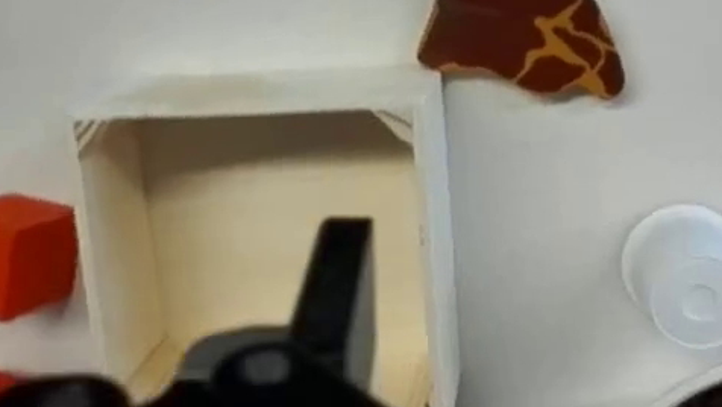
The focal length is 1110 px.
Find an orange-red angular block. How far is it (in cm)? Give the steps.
Position in the image: (17, 271)
Endpoints: (13, 317), (28, 198)
Apparent size = √((28 − 13)² + (317 − 198)²) = 120 px
True size ≈ 4.9 cm
Depth = focal length × true size / apparent size = 1110 × 4.9 / 120 = 45.3 cm
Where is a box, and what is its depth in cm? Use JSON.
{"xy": [226, 157], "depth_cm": 45.9}
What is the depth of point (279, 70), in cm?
45.1
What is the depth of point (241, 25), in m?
0.449
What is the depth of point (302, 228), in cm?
46.4
